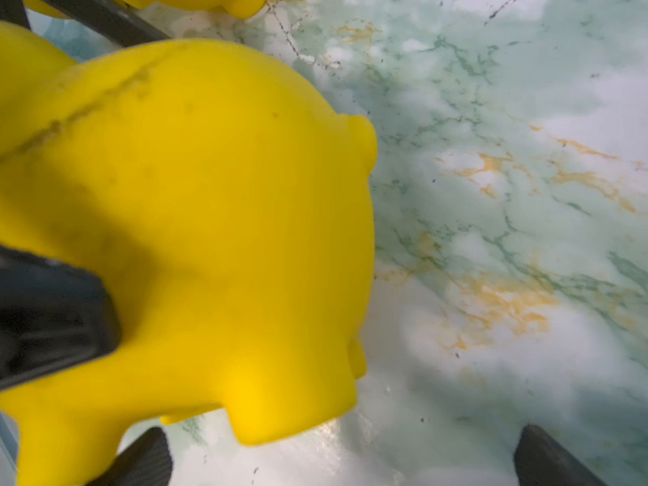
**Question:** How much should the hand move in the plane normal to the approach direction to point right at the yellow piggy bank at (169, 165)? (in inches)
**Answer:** left 1, up 3

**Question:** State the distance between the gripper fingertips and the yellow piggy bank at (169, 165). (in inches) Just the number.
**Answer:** 3

